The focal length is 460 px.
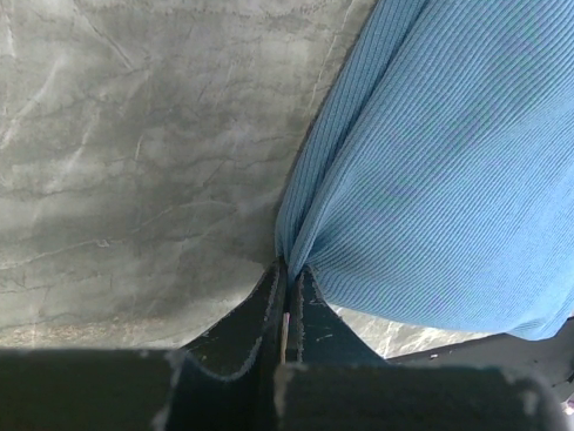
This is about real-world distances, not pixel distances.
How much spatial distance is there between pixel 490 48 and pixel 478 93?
1.3cm

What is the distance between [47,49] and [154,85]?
0.072 ft

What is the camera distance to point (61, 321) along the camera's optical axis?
13.4 cm

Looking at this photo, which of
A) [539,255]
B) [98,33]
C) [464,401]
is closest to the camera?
[464,401]

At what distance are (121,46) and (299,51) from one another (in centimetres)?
4.2

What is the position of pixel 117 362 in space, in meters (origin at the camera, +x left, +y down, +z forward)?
(0.012, 0.011, 0.034)

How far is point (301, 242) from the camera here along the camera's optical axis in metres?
0.140

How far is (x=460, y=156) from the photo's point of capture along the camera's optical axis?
143 millimetres

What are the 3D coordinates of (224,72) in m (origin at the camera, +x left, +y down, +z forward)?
(0.015, -0.034, 0.111)

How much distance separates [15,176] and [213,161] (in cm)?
4.5

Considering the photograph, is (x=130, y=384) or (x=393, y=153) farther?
(x=393, y=153)

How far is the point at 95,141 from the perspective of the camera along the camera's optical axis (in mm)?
108

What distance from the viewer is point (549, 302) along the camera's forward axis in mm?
225

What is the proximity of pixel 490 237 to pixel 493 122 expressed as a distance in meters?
0.050

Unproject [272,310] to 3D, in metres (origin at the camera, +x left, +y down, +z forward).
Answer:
(0.003, 0.021, 0.102)

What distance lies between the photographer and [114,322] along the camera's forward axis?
143 millimetres

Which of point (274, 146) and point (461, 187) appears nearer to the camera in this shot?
point (274, 146)

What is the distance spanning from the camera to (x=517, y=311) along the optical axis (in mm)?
211

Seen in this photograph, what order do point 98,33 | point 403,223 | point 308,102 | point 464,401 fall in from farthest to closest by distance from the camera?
1. point 403,223
2. point 308,102
3. point 98,33
4. point 464,401

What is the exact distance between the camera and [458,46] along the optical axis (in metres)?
0.122

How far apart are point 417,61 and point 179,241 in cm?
8.3

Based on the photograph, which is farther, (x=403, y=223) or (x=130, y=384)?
(x=403, y=223)

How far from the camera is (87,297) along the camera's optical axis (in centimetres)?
13.3
